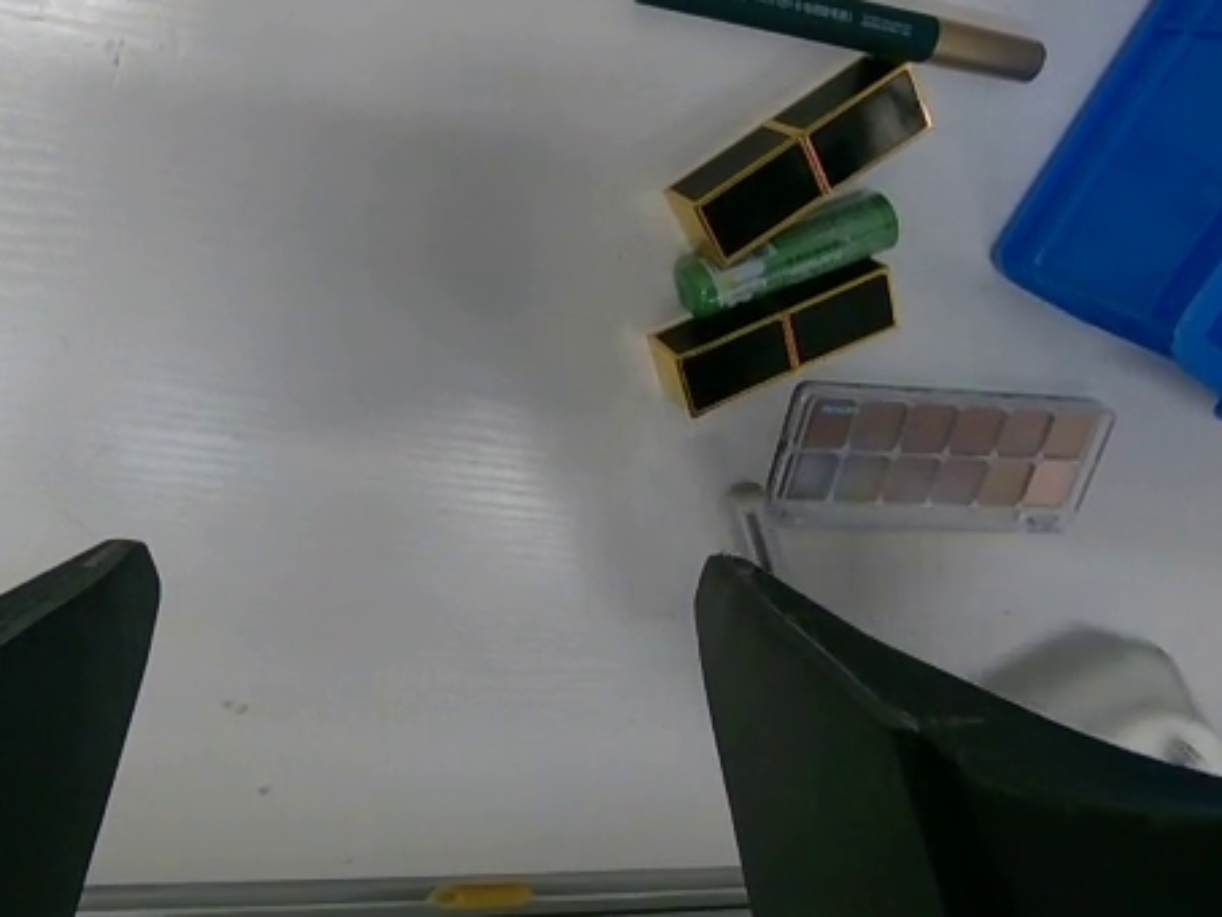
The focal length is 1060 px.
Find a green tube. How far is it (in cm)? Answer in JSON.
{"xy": [791, 249], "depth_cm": 32.1}
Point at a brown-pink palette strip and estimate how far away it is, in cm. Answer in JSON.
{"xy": [942, 457], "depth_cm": 38.2}
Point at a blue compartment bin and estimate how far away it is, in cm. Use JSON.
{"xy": [1190, 146], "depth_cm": 30.2}
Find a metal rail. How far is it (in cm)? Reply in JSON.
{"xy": [405, 899], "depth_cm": 42.6}
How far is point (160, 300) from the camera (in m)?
0.30
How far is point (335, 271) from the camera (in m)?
0.31
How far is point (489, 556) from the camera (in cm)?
36.3
